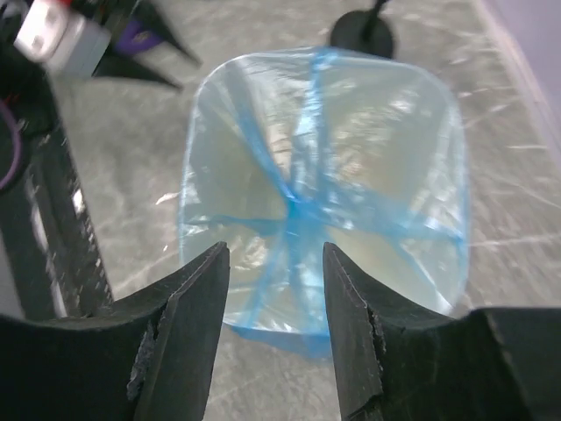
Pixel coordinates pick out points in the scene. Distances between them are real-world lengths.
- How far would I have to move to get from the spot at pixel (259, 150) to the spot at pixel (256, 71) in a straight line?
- 2.5 in.
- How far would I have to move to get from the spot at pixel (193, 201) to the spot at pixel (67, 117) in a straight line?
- 16.1 in.
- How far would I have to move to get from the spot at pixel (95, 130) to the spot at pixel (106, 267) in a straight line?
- 8.2 in.
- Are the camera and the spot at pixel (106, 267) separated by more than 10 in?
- Yes.
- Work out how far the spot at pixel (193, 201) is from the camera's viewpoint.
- 9.5 in.
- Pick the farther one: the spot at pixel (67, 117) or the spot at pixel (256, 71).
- The spot at pixel (67, 117).
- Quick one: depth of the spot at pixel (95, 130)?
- 20.4 in.
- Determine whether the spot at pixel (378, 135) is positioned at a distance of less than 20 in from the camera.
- Yes.
